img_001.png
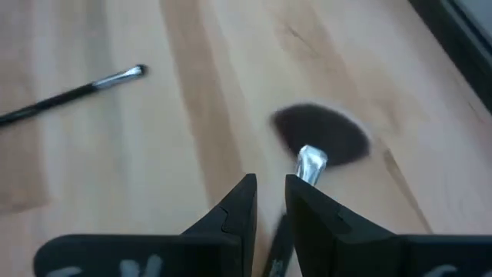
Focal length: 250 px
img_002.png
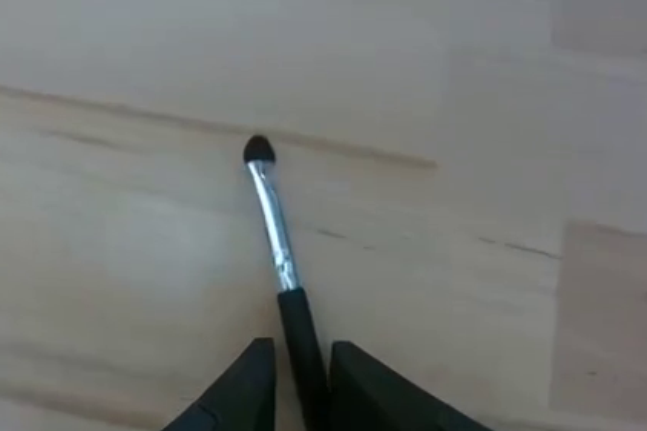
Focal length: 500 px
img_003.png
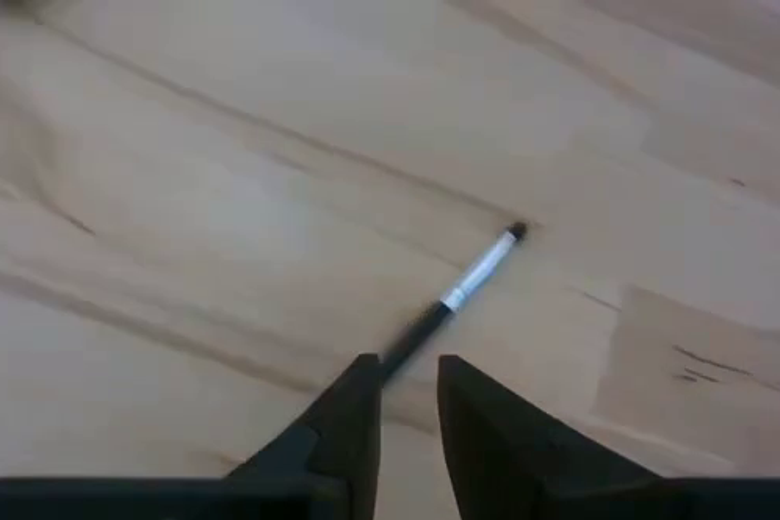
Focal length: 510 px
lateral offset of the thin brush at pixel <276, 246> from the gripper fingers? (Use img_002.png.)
0.2 inches to the left
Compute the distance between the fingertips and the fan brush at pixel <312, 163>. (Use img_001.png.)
2.6 inches
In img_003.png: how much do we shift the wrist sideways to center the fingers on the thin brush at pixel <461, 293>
0.8 inches to the right
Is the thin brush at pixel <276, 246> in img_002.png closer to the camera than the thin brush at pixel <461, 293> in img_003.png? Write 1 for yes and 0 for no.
1
